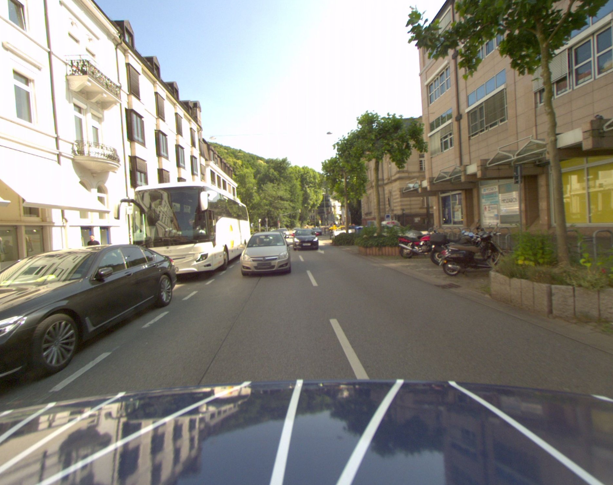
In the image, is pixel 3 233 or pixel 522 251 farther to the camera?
pixel 3 233

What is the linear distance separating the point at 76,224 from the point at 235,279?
9.97 meters

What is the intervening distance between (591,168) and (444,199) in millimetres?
12801

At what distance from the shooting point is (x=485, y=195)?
19.9m

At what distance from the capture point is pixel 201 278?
1130 centimetres

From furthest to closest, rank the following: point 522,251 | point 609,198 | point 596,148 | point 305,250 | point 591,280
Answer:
point 305,250, point 609,198, point 596,148, point 522,251, point 591,280

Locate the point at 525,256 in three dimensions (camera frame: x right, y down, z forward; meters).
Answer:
(4.10, 0.26, 5.66)

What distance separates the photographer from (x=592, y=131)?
30.6 feet

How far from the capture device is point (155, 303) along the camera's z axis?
620 cm

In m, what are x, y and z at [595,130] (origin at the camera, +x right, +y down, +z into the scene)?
(9.06, -3.50, 9.36)

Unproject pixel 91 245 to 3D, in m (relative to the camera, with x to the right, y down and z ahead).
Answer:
(-9.75, 0.11, 13.25)

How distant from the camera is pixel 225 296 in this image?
778 centimetres

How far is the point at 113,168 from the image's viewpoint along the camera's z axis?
52.8 ft

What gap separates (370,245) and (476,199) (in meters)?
10.5

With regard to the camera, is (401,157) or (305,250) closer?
(401,157)

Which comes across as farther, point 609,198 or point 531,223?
point 531,223

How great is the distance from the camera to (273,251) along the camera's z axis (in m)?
10.3

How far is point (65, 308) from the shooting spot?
3.75 m

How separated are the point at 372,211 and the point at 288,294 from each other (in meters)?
39.6

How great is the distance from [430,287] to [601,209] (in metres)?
11.1

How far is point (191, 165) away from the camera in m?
33.1

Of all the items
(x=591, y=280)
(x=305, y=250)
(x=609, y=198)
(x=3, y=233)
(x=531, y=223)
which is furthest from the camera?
(x=305, y=250)

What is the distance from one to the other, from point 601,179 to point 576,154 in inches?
154
